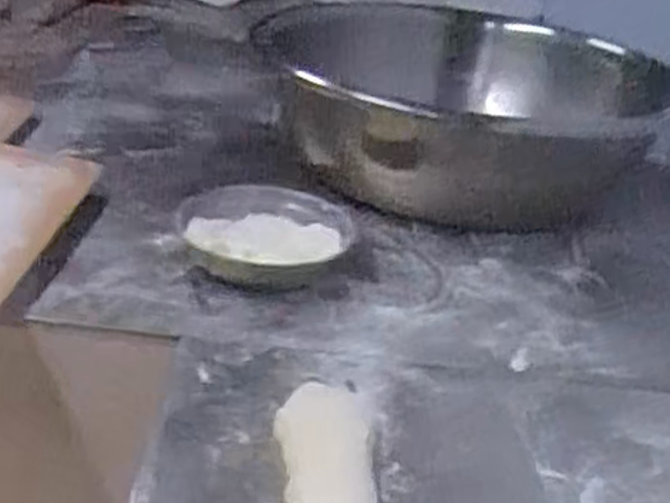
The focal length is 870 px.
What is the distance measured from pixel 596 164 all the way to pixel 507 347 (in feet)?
1.133

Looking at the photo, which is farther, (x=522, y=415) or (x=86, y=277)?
(x=86, y=277)

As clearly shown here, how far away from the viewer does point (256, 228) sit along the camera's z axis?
3.830 feet

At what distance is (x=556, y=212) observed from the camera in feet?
4.073

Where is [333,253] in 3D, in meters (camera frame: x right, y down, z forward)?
(-0.002, 0.002, 1.056)

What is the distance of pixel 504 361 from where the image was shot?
1010 millimetres

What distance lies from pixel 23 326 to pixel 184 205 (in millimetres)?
324

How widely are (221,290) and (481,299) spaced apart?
1.076 feet

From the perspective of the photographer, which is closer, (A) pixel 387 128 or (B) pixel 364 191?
(A) pixel 387 128

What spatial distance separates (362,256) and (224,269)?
6.68 inches

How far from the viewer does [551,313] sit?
1.093 metres

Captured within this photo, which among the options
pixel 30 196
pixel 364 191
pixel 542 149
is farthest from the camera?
pixel 364 191

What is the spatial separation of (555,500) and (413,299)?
348 mm

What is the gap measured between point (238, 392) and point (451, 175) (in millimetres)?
583

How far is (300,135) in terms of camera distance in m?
1.505

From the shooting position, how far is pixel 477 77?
163.6 centimetres

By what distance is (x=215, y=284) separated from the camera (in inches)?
41.15

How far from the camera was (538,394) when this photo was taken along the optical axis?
928 millimetres

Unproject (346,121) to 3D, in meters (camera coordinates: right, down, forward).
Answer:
(0.017, -0.200, 1.341)

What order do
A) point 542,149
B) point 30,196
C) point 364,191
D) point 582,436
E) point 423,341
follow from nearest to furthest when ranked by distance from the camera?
point 582,436, point 423,341, point 30,196, point 542,149, point 364,191

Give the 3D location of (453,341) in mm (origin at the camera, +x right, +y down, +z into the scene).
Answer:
(136, 105, 1027)

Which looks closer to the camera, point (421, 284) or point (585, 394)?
point (585, 394)

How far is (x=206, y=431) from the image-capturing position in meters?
0.820
